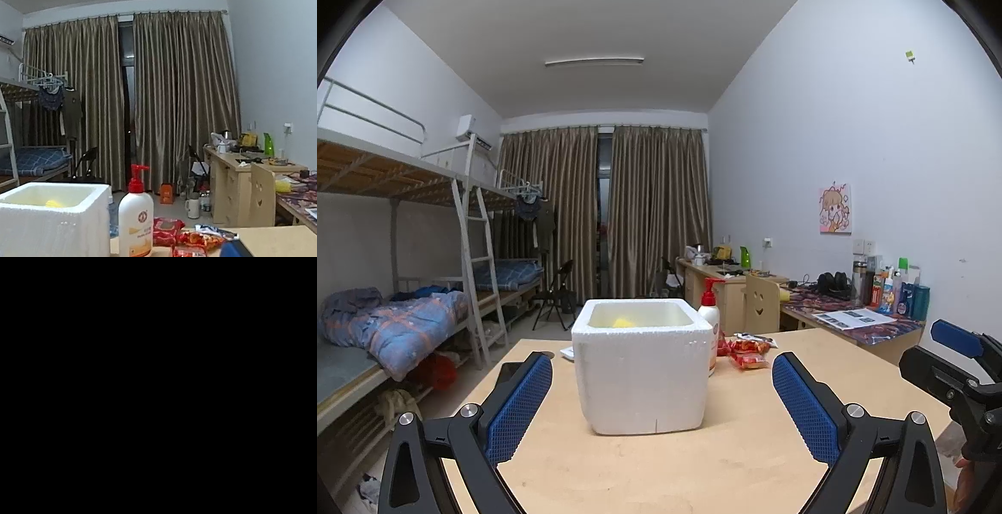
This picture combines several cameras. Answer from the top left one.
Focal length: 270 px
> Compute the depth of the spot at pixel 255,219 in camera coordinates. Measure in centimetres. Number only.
115.4
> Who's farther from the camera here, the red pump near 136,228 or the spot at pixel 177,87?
spot at pixel 177,87
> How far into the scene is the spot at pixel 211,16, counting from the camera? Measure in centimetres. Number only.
382.3
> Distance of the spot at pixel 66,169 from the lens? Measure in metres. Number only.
3.570
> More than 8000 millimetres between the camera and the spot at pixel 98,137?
No
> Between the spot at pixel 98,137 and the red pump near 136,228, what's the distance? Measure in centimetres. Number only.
350.5
